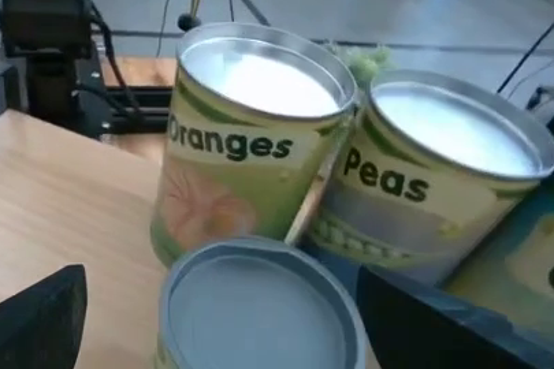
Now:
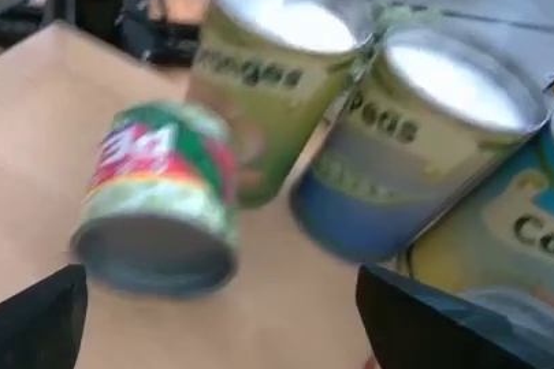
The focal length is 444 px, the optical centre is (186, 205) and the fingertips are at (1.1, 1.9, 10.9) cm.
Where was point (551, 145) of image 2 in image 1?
out of view
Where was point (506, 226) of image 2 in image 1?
[540, 277]
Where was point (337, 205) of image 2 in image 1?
[345, 272]
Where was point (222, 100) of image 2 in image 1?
[206, 179]
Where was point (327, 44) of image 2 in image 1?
[315, 106]
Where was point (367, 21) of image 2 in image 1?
[348, 77]
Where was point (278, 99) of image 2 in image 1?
[269, 171]
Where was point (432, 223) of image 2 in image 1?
[447, 276]
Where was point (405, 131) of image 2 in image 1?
[414, 189]
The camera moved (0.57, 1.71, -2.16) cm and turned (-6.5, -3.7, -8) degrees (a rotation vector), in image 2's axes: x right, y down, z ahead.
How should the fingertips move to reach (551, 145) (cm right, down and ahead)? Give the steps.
Same point in image 1: out of view, so can't triangulate
Depth by eye ≈ 15.3 cm
Right of the camera ≈ 12.8 cm
Down from the camera ≈ -2.1 cm
From the fingertips = (right, down, depth) − fingertips = (12.8, -2.1, 15.3) − (1.1, 1.9, 10.9) = (11.7, -4.0, 4.4) cm
Between the fingers? no
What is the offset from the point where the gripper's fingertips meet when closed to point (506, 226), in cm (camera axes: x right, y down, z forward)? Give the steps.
Same point in image 1: (540, 277)
Lens distortion: small
Corrected for the turn = (540, 277) rotated by (6.5, 3.7, 8) degrees = (571, 281)
Shift in x = 571 − 506 = 65 px
Pixels from centre = 571 − 186 = 385 px
Depth = (focal length × move right − pixels from centre × move ahead) / shift = (444 × 0.57 − 385 × (-2.16)) / 65 = (253.08 − (-831.6)) / 65 = 1084.68 / 65 = 16.7 cm
Right of the camera = (x − centre x) × depth / focal length = (506 − 186) × 16.7 / 444 = 12.0 cm
Down from the camera = (y − centre y) × depth / focal length = (226 − 205) × 16.7 / 444 = 0.8 cm
From the fingertips = (right, down, depth) − fingertips = (12.0, 0.8, 16.7) − (1.1, 1.9, 10.9) = (10.9, -1.1, 5.8) cm
Between the fingers? no
